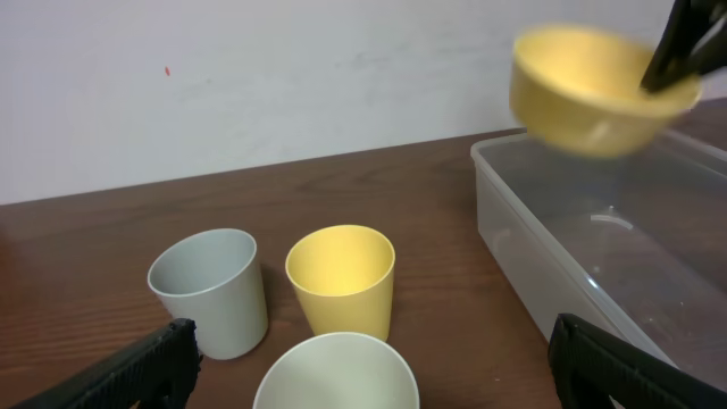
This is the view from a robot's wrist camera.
am i right that pixel (256, 173) is further from camera than pixel (226, 248)
Answer in JSON.
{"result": true}
What distance separates pixel (190, 165) from the camera, in cm? Answer in JSON.
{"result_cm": 58}
Depth of pixel (31, 380) from the viewer, in cm? Answer in JSON.
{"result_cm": 29}
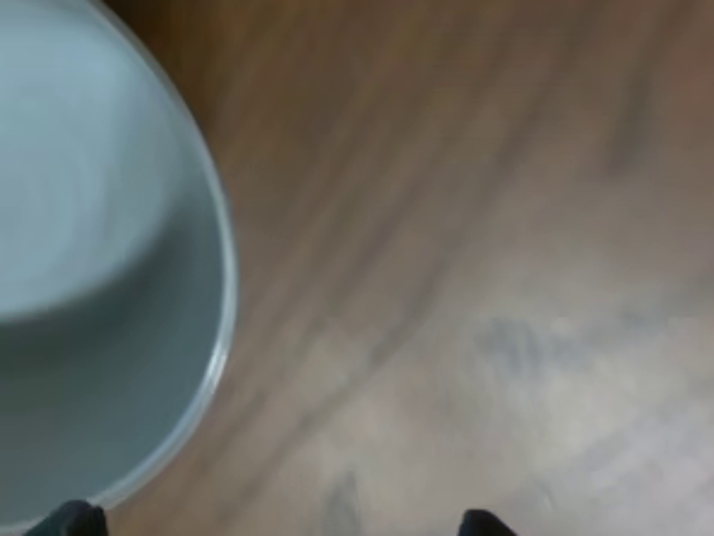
am i right that pixel (325, 465) is further from camera than pixel (90, 75)
Answer in JSON.
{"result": true}
What distance separates pixel (68, 380) from the camera, in cm? Answer in JSON.
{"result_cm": 18}
Depth of pixel (681, 92) from the viewer, in cm? Answer in JSON.
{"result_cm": 18}
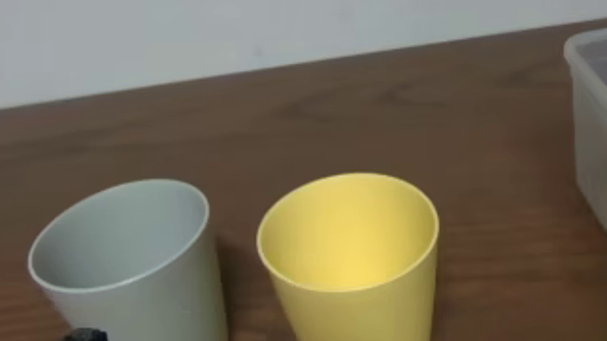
am i right that pixel (543, 219) is further from camera than pixel (402, 187)
Answer in JSON.
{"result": true}
What distance separates pixel (238, 76) from the camera, in cm? Answer in JSON.
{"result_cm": 60}
Depth of pixel (455, 319) from the viewer, in cm? Answer in JSON.
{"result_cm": 31}
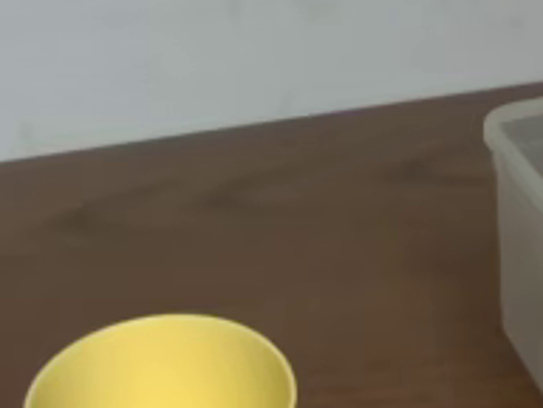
am i right that pixel (117, 26) is further from camera than pixel (289, 338)
Answer in JSON.
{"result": true}
What distance separates pixel (29, 194) from the camera, in cm? Answer in JSON.
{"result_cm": 55}
Depth of pixel (431, 211) from the viewer, in cm? Answer in JSON.
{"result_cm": 50}
